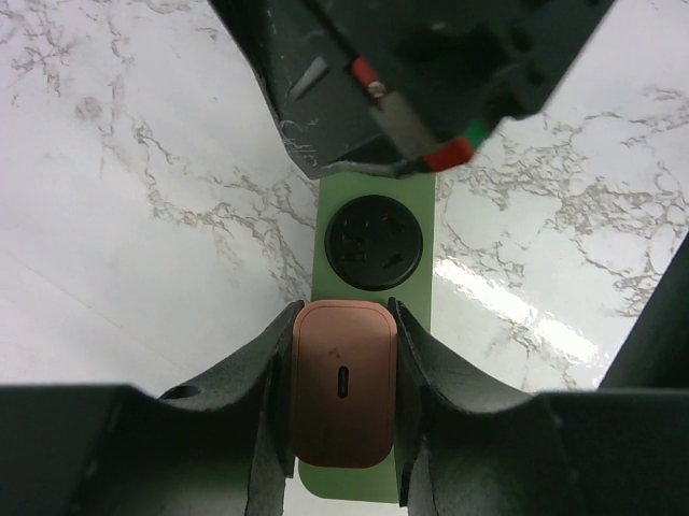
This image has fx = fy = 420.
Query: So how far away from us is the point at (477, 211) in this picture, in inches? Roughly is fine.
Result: 8 in
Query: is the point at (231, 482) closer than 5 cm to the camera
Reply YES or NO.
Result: NO
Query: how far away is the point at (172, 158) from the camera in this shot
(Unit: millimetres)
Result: 206 mm
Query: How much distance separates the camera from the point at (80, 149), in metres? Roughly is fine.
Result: 0.21 m
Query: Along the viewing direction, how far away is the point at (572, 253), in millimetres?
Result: 201 mm
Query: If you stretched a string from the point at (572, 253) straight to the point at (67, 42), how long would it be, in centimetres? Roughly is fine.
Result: 27 cm
